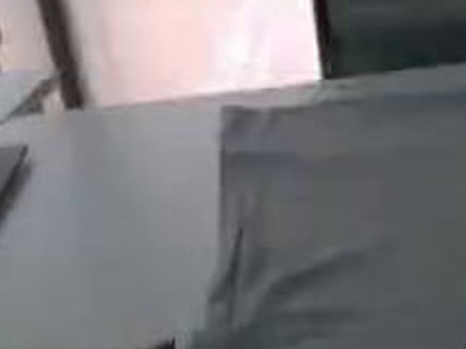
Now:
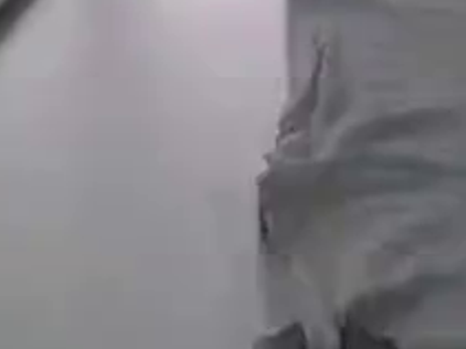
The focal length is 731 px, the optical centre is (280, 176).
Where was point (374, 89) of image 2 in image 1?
[279, 246]
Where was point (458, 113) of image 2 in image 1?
[346, 255]
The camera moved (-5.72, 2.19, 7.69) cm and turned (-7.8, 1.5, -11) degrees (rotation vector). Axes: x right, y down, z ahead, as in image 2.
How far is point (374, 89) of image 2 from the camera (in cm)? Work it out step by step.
Match in image 1: (279, 246)
Lens distortion: small
With the camera's turn undone = (279, 246) rotated by (7.8, -1.5, 11) degrees = (256, 144)
Disparity in x = 256 - 374 = -118 px
Pixels from centre = 256 - 280 = -24 px
Depth = (focal length * move right - pixels from centre * move ahead) / disparity = (731 * (-5.72) - (-24) * 7.69) / (-118) = (-4181.32 - (-184.56)) / (-118) = -3996.76 / (-118) = 33.9 cm
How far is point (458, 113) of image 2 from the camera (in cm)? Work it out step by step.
Match in image 1: (346, 255)
Lens distortion: small
With the camera's turn undone = (346, 255) rotated by (7.8, -1.5, 11) degrees = (320, 165)
Disparity in x = 320 - 458 = -138 px
Pixels from centre = 320 - 280 = 40 px
Depth = (focal length * move right - pixels from centre * move ahead) / disparity = (731 * (-5.72) - 40 * 7.69) / (-138) = (-4181.32 - 307.6) / (-138) = -4488.92 / (-138) = 32.5 cm
